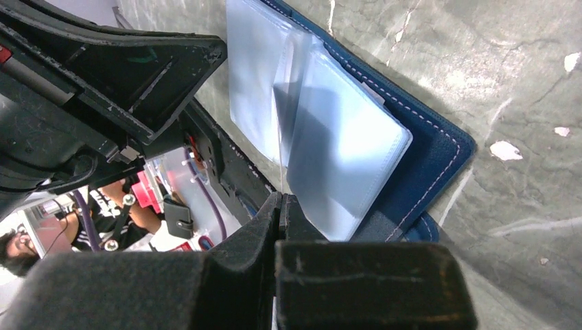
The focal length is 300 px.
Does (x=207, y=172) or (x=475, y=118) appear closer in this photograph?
(x=475, y=118)

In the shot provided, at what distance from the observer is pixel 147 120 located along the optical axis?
0.642 ft

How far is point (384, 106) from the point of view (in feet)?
0.371

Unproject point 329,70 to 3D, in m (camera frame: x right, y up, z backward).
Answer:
(0.014, 0.038, -0.123)

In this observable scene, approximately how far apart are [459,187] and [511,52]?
0.048 meters

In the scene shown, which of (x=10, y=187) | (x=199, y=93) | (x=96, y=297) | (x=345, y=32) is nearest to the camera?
(x=96, y=297)

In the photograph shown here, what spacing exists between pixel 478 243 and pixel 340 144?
6.6 centimetres

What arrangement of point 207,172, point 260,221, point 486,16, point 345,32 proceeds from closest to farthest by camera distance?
1. point 486,16
2. point 260,221
3. point 345,32
4. point 207,172

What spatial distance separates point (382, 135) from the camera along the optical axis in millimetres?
110

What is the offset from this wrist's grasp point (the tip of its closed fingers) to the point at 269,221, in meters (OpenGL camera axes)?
(-0.004, -0.001, 0.047)

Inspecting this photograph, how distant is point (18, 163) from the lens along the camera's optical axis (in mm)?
170

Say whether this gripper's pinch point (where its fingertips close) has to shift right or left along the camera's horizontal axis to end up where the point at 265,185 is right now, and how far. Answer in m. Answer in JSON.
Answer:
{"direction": "left", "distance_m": 0.022}

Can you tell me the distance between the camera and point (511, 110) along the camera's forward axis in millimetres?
86

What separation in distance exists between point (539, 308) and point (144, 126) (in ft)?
0.704

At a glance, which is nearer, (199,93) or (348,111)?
(348,111)

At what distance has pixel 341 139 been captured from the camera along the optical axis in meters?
0.130

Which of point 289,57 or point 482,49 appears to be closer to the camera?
point 482,49

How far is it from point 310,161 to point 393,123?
0.206 feet

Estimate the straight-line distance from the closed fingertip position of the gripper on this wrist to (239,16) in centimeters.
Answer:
10.5

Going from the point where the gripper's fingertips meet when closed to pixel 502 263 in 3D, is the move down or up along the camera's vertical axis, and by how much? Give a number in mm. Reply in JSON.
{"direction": "down", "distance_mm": 17}

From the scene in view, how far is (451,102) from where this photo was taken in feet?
0.326

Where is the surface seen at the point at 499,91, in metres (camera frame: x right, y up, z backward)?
(0.059, 0.021, -0.086)

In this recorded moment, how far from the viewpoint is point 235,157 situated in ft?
0.971

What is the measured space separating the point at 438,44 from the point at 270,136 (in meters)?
0.118

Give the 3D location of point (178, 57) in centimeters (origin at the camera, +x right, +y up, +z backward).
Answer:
(-7.7, 6.9, -19.3)

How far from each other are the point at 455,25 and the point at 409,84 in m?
0.025

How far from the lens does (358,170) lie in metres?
0.128
